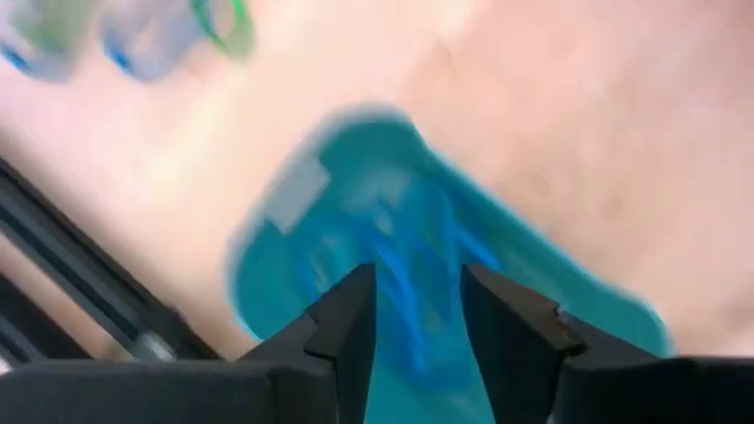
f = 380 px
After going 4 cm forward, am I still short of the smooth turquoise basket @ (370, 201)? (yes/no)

Yes

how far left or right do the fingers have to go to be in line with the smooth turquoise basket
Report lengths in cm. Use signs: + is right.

-1.5

